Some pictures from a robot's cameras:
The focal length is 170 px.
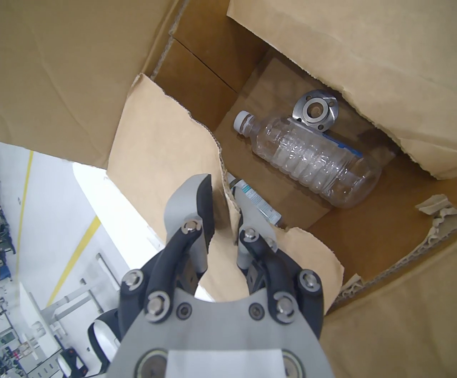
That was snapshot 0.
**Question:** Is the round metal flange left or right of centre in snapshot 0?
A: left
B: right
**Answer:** B

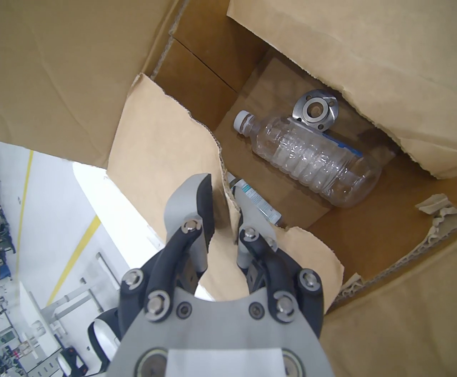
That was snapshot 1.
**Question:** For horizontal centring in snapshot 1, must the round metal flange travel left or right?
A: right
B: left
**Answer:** B

